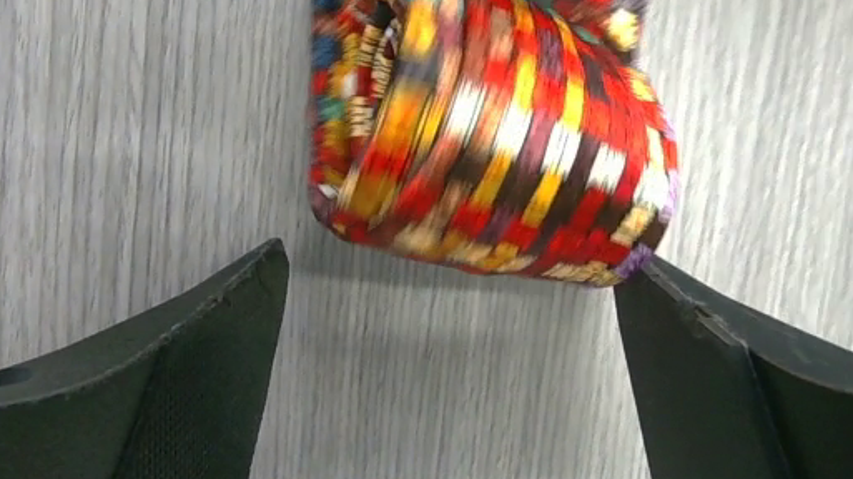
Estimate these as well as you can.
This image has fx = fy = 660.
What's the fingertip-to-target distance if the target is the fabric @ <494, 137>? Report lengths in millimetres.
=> 51 millimetres
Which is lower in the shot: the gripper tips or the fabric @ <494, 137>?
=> the gripper tips
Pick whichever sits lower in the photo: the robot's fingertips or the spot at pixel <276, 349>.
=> the spot at pixel <276, 349>
